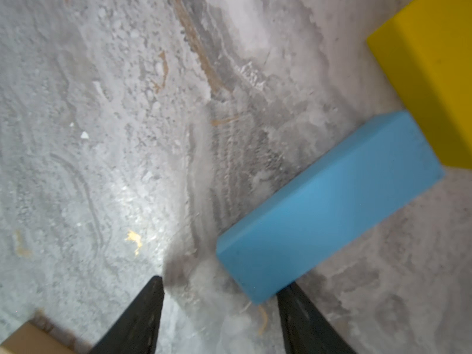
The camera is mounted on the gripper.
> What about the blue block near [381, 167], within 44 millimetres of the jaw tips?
no
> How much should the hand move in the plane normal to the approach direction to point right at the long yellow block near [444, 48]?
74 millimetres to the right; 93 millimetres up
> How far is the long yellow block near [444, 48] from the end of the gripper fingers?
approx. 120 millimetres
